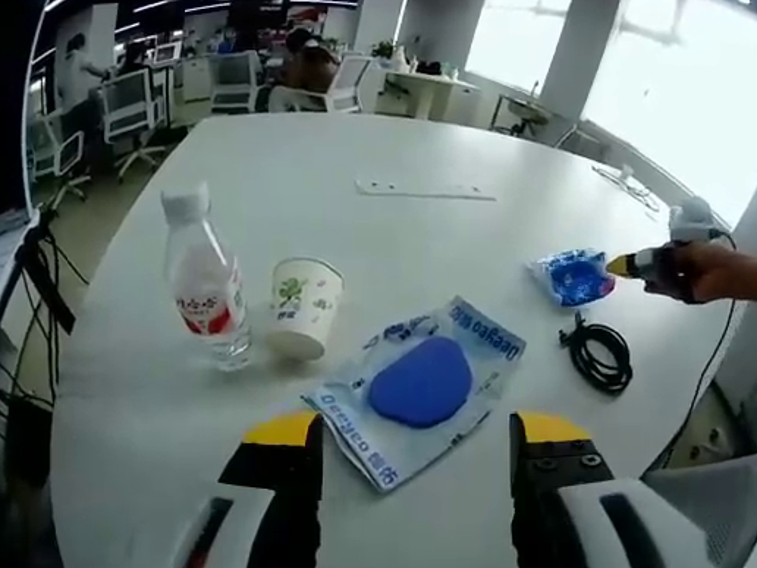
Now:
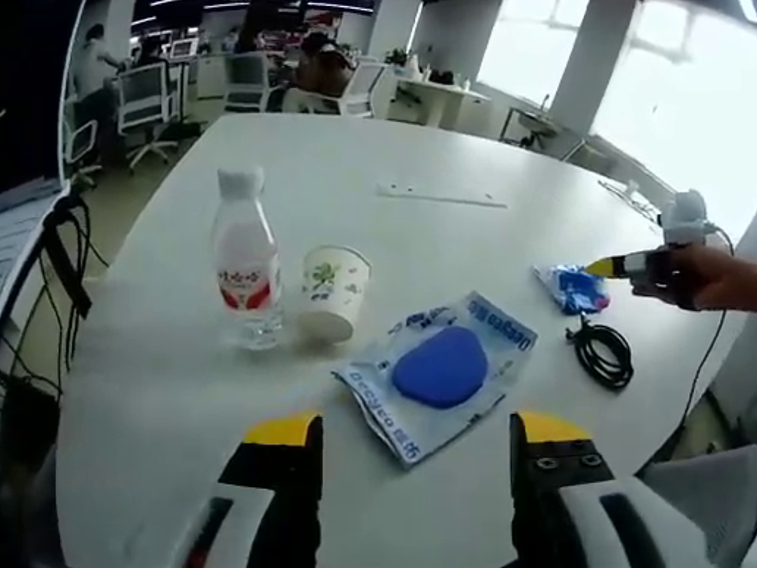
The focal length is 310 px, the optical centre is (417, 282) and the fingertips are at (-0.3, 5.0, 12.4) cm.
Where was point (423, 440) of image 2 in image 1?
[402, 464]
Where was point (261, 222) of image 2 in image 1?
[212, 244]
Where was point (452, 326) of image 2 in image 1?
[434, 336]
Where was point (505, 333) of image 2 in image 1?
[491, 342]
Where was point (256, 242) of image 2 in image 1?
[211, 264]
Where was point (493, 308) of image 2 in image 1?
[478, 315]
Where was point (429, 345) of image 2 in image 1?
[408, 359]
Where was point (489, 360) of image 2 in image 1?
[473, 373]
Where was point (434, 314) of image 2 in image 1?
[414, 324]
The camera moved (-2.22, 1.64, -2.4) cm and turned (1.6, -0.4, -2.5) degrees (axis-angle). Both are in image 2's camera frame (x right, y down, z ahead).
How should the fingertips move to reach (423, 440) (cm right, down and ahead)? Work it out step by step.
Same point in image 1: (402, 464)
Lens distortion: too large to triangulate
Estimated depth ≈ 23.9 cm
Right of the camera ≈ 0.5 cm
Down from the camera ≈ 13.5 cm
Offset = (right, down, depth) - fingertips = (0.5, 13.5, 23.9) - (-0.3, 5.0, 12.4) = (0.8, 8.5, 11.5) cm
Would closing now pinch that exact spot? no
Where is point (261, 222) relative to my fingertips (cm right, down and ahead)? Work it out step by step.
Same point in image 1: (212, 244)
Lens distortion: too large to triangulate
Estimated depth ≈ 19.3 cm
Right of the camera ≈ -10.8 cm
Down from the camera ≈ -4.1 cm
Offset = (right, down, depth) - fingertips = (-10.8, -4.1, 19.3) - (-0.3, 5.0, 12.4) = (-10.5, -9.1, 6.9) cm
Would closing now pinch that exact spot? no
